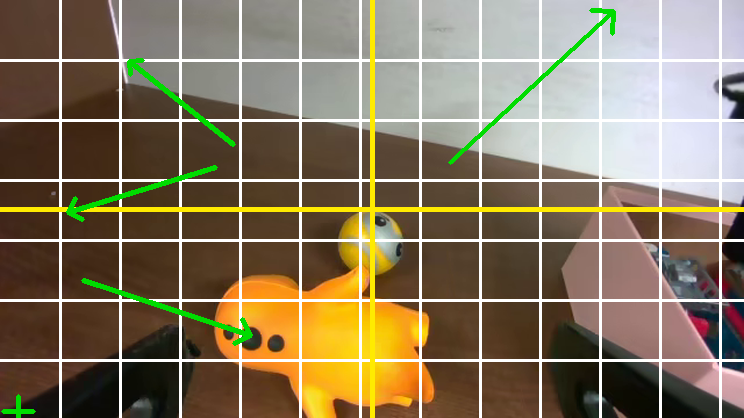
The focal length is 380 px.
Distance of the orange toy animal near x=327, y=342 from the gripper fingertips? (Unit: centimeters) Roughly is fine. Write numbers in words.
thirteen centimetres
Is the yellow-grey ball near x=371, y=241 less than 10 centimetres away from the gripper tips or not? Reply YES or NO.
NO
